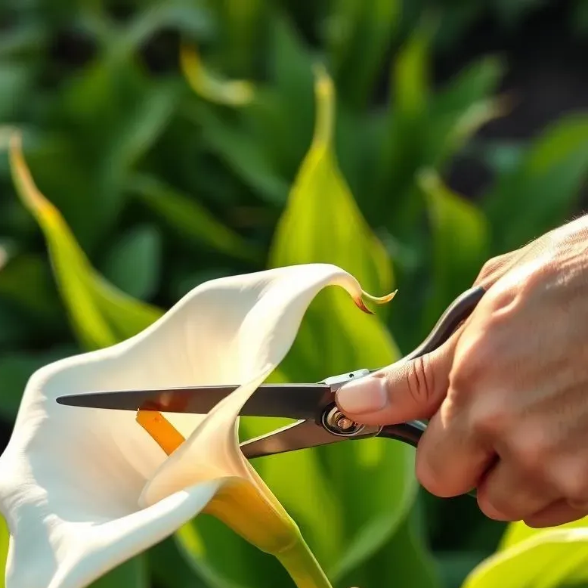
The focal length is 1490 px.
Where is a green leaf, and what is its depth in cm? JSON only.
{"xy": [322, 348], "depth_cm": 81.1}
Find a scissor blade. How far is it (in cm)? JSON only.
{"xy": [209, 397], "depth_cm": 57.9}
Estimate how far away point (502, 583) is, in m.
0.710
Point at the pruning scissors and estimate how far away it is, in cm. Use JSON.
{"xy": [289, 398], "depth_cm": 59.6}
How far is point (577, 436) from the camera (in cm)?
54.8
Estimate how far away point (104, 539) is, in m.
0.485
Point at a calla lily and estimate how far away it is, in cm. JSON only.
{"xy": [129, 475], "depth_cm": 58.7}
